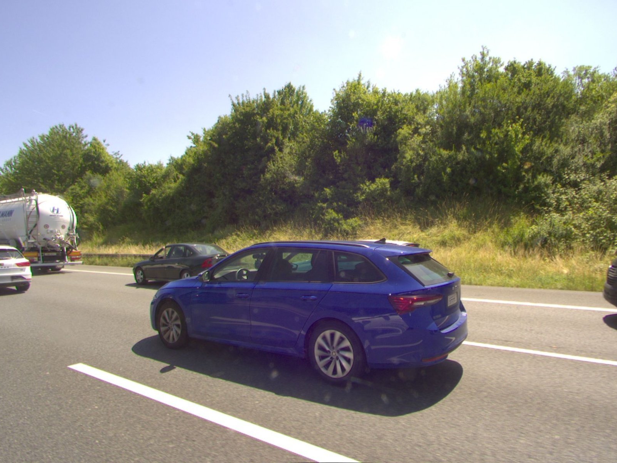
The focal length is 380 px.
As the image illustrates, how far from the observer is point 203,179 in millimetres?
30425

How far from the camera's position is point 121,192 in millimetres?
42147

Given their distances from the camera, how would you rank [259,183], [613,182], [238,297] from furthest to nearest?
[259,183]
[613,182]
[238,297]

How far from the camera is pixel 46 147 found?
5210 cm

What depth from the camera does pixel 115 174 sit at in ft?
149

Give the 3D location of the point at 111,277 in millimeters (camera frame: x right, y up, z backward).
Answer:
(-8399, -1883, -16665)

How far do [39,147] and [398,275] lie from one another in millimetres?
60380

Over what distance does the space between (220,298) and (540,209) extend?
1700 centimetres

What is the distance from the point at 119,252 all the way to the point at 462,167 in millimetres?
22111

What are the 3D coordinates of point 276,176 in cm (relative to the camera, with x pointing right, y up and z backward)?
(-222, 366, -2671)

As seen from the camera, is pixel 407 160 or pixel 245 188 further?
pixel 245 188

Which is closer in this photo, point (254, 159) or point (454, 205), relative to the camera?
point (454, 205)

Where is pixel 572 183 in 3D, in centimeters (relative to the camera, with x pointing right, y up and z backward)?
(1219, 215, -1684)

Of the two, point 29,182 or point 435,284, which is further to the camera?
point 29,182

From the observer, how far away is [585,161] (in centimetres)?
1748

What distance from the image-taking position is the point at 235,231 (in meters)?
26.7

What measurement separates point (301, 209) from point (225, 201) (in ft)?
20.2

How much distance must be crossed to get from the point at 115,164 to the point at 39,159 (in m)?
9.01

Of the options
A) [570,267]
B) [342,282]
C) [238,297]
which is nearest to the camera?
[342,282]

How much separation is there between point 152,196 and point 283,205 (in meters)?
14.0

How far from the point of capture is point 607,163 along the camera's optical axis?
17182mm

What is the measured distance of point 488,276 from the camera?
41.5 ft

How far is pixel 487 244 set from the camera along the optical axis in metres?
16.0
